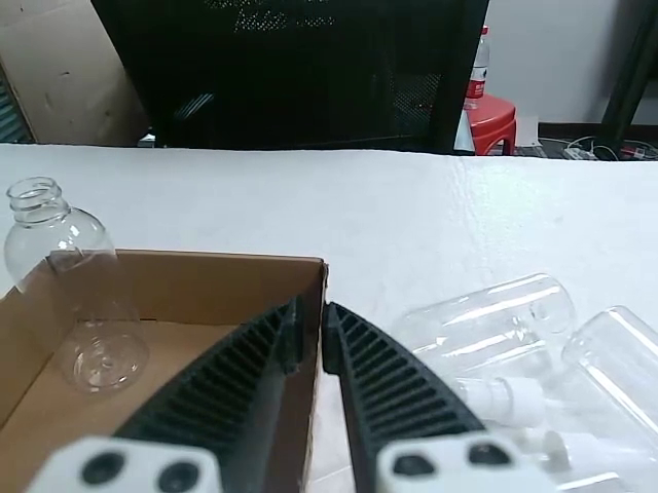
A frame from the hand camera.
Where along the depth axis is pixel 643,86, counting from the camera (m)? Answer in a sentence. In this image, the depth of pixel 643,86 is roughly 1.749 meters.
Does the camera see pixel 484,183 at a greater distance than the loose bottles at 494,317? Yes.
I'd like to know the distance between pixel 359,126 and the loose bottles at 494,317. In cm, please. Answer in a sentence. Measured in 3D, the distance from pixel 359,126 to the loose bottles at 494,317 is 40.3 centimeters.
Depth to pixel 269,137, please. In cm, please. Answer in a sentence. Pixel 269,137 lies at roughly 64.4 centimeters from the camera.
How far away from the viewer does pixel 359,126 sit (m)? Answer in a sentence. The camera is separated from pixel 359,126 by 0.620 meters.
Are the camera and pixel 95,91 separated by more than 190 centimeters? No.
